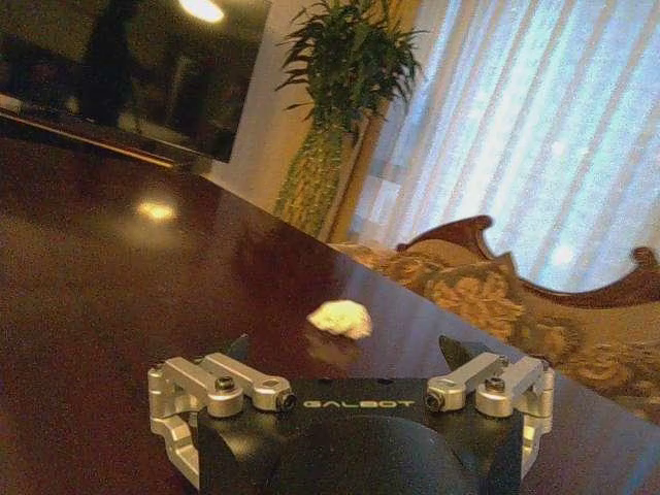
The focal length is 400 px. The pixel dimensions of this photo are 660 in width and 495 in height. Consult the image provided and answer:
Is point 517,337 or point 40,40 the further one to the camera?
point 40,40

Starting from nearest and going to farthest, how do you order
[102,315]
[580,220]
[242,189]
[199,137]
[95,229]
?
[102,315] < [95,229] < [580,220] < [199,137] < [242,189]

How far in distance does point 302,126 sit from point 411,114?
792 mm

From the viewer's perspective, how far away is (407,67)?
6.530 ft

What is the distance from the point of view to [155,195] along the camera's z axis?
1.955ft

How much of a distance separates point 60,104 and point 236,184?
108.8 cm

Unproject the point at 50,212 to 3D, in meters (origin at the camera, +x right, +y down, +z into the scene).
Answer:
(-0.275, -0.038, 0.397)

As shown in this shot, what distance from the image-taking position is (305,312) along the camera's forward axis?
35.0 centimetres

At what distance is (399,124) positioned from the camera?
2.667 m

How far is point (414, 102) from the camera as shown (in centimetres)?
259.7

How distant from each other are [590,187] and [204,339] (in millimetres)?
2182

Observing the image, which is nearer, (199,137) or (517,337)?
(517,337)

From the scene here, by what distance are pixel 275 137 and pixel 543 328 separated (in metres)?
2.173

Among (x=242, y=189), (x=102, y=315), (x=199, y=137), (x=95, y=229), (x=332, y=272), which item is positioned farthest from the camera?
(x=242, y=189)

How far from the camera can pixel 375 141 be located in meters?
2.717

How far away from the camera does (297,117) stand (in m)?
2.896

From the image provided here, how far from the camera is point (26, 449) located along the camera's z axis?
14.8cm

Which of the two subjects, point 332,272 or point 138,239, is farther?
point 332,272

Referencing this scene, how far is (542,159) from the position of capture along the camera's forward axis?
2072 mm

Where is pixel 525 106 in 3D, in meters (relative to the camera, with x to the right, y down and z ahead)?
(1.065, -0.774, 2.139)

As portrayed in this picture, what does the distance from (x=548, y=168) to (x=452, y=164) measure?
0.531 meters

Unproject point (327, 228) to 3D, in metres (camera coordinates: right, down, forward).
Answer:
(0.009, -0.160, 2.847)

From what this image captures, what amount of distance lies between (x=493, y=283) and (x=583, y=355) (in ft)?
1.072
